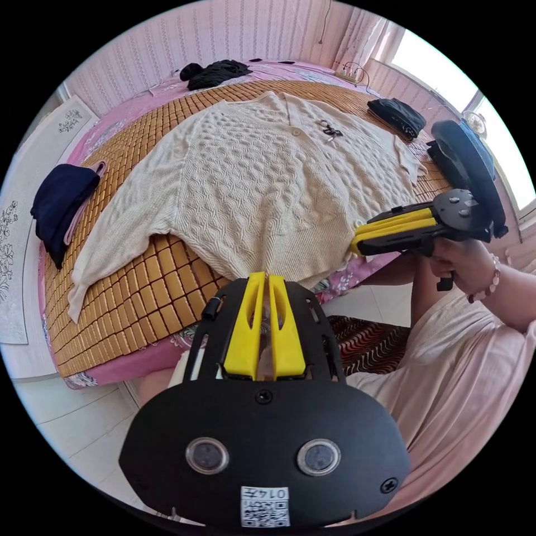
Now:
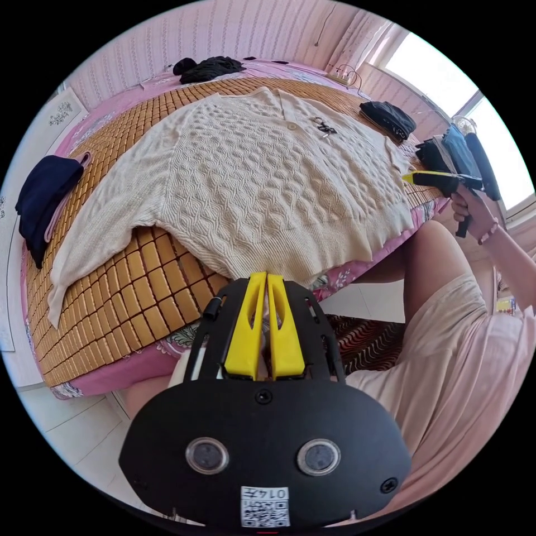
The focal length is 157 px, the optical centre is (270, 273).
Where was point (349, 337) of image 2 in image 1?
[355, 339]
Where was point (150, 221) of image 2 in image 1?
[165, 229]
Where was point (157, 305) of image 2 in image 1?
[172, 303]
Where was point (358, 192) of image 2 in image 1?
[361, 196]
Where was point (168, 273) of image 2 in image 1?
[182, 276]
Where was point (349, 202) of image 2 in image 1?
[348, 207]
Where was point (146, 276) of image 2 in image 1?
[162, 278]
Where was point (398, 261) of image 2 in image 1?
[408, 265]
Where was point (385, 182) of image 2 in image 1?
[392, 184]
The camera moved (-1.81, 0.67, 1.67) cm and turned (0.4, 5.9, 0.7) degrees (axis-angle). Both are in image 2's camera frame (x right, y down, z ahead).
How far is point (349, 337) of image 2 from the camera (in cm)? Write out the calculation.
In image 1: (355, 339)
Lens distortion: too large to triangulate
Estimated depth: about 37.8 cm
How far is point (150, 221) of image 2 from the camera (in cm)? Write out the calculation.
In image 1: (165, 229)
Lens distortion: too large to triangulate
Estimated depth: about 15.9 cm
